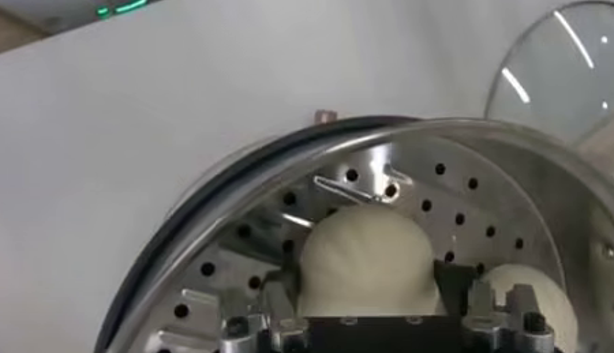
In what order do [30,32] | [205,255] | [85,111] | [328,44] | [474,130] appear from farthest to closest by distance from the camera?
1. [30,32]
2. [328,44]
3. [85,111]
4. [205,255]
5. [474,130]

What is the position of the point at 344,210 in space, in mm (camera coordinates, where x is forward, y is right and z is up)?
(242, 21, -18)

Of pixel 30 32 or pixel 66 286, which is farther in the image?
pixel 30 32

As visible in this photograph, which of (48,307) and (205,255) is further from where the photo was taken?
(48,307)

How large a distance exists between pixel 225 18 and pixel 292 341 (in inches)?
11.05

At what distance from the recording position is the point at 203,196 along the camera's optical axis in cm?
20.3

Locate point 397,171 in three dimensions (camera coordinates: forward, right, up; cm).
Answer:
(24.4, 5.0, 0.3)

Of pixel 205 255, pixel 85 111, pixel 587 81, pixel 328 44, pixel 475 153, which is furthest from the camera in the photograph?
pixel 587 81

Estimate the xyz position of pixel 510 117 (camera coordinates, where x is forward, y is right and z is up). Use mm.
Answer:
(433, 205, 59)

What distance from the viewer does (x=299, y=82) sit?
37.8 cm

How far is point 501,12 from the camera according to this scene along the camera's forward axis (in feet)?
1.38

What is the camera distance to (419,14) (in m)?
0.40

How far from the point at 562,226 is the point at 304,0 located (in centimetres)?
26.2

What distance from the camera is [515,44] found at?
1.404 feet

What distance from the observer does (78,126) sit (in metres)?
0.34

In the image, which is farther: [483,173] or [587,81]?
[587,81]

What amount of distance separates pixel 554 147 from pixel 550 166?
0.04m

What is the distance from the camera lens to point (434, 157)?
0.817 feet

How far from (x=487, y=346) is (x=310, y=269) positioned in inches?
4.25

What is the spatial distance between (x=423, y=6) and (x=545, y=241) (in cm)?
23.8

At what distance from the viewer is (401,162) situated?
24.4 cm

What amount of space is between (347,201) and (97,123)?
8.23 inches

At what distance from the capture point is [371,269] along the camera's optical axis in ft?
0.74
